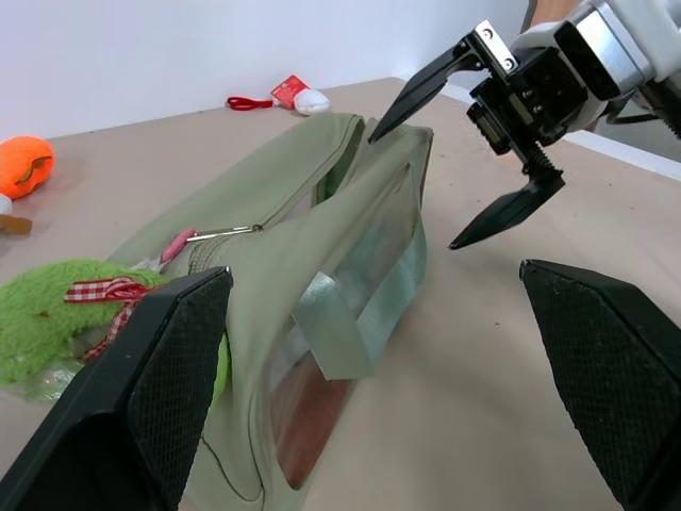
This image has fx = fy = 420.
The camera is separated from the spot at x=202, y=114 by 678 millimetres.
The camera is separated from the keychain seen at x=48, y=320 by 133 millimetres.
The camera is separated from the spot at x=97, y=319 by 137 millimetres.
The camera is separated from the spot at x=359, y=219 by 185 millimetres.
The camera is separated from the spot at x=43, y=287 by 134 millimetres.
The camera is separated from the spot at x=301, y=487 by 232 millimetres.
